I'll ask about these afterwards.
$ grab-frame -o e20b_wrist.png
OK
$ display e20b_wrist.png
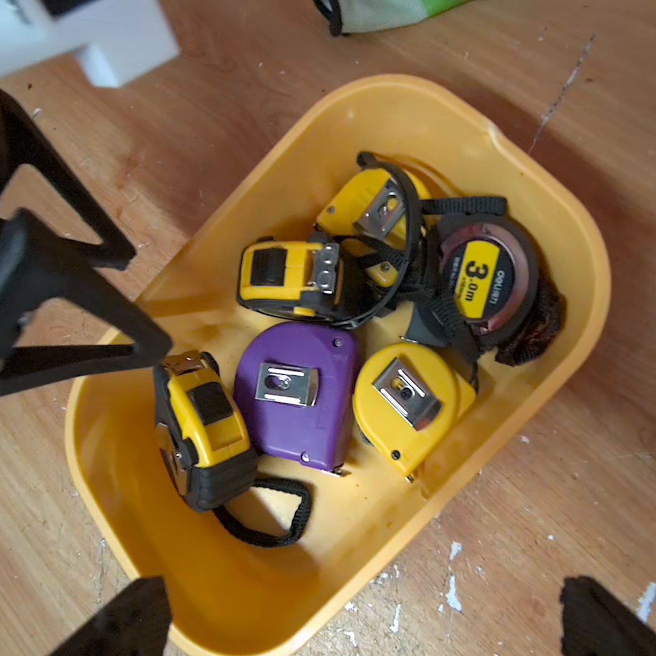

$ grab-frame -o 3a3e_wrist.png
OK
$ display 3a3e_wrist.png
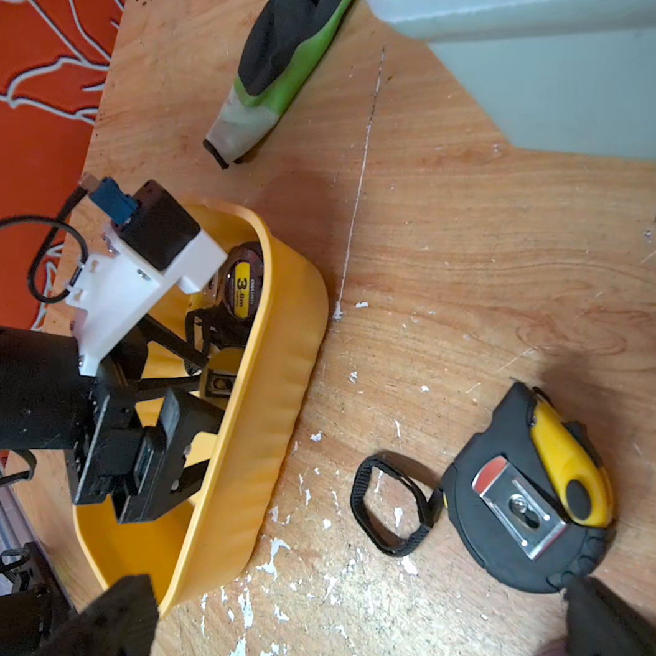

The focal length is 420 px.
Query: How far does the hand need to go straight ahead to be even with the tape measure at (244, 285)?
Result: 8.1 inches
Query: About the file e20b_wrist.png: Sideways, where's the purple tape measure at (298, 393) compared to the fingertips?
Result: Left: 1.5 inches
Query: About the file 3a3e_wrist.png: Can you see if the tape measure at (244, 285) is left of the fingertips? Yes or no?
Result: Yes
